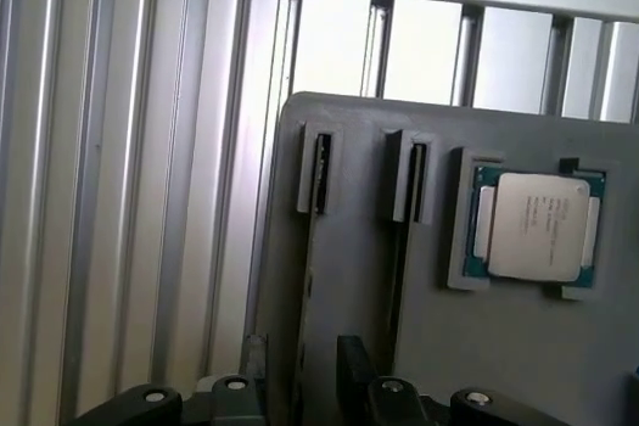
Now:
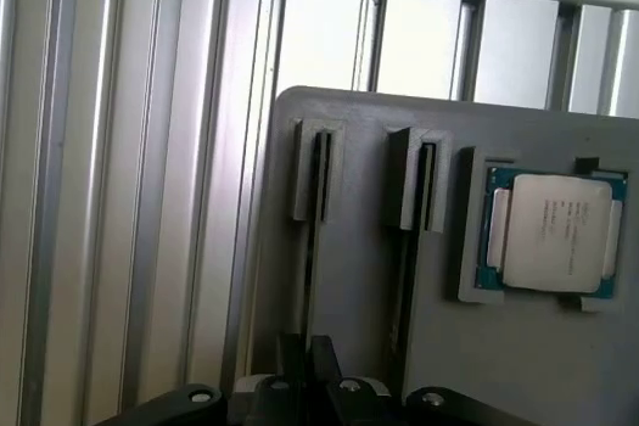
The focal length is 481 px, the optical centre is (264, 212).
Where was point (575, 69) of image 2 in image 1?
[563, 78]
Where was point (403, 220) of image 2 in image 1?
[396, 213]
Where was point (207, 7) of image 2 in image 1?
[228, 23]
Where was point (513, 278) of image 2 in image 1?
[497, 267]
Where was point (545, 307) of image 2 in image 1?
[529, 294]
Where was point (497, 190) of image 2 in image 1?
[483, 187]
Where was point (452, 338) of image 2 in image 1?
[445, 320]
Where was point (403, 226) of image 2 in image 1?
[396, 219]
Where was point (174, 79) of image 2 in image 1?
[199, 88]
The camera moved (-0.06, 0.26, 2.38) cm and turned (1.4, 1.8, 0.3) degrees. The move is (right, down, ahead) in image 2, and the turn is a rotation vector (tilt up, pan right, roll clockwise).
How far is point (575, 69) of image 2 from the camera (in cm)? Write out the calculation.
In image 1: (563, 78)
Lens distortion: small
Corrected for the turn = (563, 78) rotated by (-1.4, -1.8, -0.3) degrees = (540, 91)
Parallax in x = 540 - 575 = -35 px
Pixels from centre = 540 - 264 = 276 px
Depth = (focal length × move right - pixels from centre × move ahead) / parallax = (481 × (-0.06) - 276 × 2.38) / (-35) = (-28.86 - 656.88) / (-35) = -685.74 / (-35) = 19.6 cm
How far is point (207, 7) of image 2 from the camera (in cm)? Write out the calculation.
In image 1: (228, 23)
Lens distortion: small
Corrected for the turn = (228, 23) rotated by (-1.4, -1.8, -0.3) degrees = (212, 36)
Parallax in y = 36 - 7 = 29 px
Pixels from centre = 36 - 212 = -176 px
Depth = (focal length × move down - pixels from centre × move ahead) / parallax = (481 × 0.26 - (-176) × 2.38) / 29 = (125.06 - (-418.88)) / 29 = 543.94 / 29 = 18.8 cm
